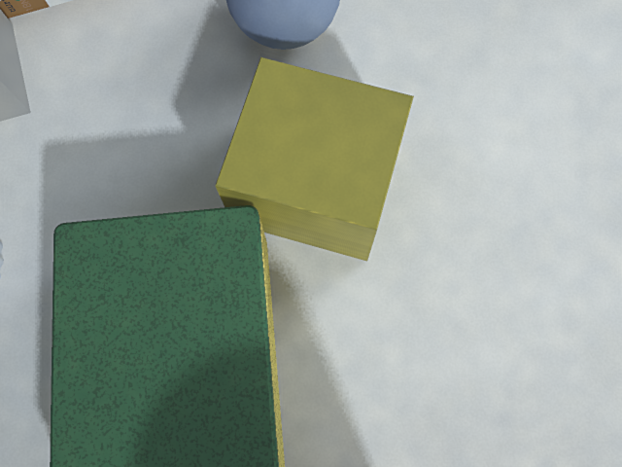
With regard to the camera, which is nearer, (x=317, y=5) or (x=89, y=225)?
(x=89, y=225)

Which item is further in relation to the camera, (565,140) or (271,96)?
(565,140)

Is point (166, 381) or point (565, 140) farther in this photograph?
point (565, 140)

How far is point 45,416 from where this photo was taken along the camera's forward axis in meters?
0.213

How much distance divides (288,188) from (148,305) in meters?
0.054

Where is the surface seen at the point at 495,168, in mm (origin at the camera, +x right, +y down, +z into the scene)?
(68, -24, 236)

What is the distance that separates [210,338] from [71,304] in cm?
4.3

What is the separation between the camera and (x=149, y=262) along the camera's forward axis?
0.190 meters

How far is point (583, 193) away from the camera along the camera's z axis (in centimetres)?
23.3

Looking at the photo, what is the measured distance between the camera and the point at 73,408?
7.04 inches

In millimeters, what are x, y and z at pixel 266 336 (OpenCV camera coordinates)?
(-13, 30, 184)

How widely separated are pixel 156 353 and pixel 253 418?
1.32 inches

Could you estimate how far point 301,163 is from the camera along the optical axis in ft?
0.638

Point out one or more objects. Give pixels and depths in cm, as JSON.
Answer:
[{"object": "block", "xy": [315, 156], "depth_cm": 19.5}]

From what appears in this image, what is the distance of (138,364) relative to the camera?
18.2cm

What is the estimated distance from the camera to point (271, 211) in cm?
20.2

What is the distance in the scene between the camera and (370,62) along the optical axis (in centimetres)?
24.9
